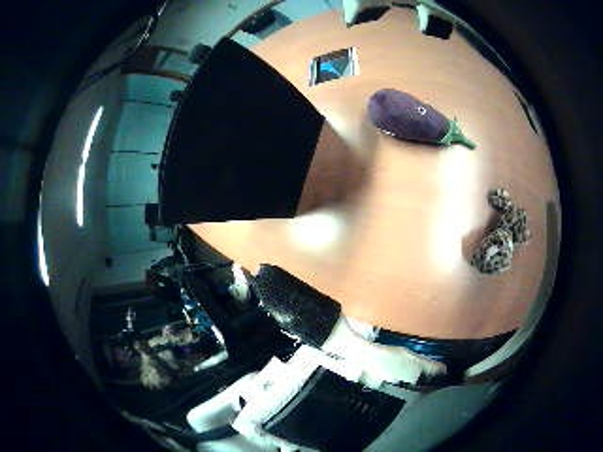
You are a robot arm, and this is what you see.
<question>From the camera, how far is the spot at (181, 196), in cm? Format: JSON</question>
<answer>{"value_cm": 14.5}</answer>
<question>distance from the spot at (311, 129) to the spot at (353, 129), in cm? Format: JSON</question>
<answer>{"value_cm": 9.5}</answer>
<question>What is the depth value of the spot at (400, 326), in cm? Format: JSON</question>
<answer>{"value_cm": 21.5}</answer>
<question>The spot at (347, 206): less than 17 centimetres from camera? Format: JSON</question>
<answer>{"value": false}</answer>
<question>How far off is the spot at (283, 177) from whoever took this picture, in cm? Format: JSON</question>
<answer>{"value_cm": 28.5}</answer>
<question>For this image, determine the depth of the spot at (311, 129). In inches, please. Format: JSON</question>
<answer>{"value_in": 11.3}</answer>
